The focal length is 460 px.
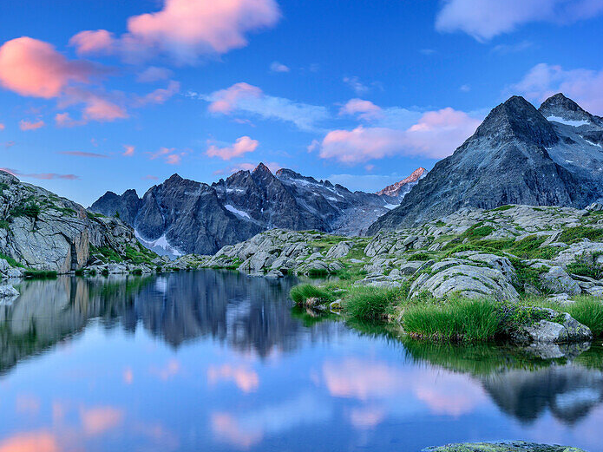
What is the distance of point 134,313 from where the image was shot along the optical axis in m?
40.4

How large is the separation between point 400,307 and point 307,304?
14.4 metres

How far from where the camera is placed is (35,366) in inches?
765

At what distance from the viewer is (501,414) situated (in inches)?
520

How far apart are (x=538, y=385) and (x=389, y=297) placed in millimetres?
17591

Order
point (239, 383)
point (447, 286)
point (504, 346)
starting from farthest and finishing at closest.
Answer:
1. point (447, 286)
2. point (504, 346)
3. point (239, 383)

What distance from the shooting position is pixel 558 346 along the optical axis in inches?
858

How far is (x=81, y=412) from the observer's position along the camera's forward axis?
13.8 meters

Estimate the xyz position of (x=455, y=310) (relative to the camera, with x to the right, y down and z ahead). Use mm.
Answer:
(7822, 4298, 23686)

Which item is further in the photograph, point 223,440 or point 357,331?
point 357,331

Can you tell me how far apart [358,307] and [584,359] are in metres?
15.6

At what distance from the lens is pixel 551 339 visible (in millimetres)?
22429

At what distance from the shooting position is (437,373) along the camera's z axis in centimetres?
1803

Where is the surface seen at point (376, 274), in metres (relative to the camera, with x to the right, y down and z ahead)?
(8.41, 5.50, 52.03)

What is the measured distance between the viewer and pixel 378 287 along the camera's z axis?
37.2 metres

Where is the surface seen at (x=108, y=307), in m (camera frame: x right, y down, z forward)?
(-18.81, 7.95, 44.30)

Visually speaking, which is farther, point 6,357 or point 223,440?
point 6,357

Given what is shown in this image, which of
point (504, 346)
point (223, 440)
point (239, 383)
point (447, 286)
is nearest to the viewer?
point (223, 440)

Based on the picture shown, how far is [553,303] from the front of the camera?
26.7m

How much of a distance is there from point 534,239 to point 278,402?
53.6m

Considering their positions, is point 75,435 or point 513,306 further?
point 513,306

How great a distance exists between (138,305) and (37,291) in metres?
19.4

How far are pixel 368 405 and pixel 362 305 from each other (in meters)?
18.4
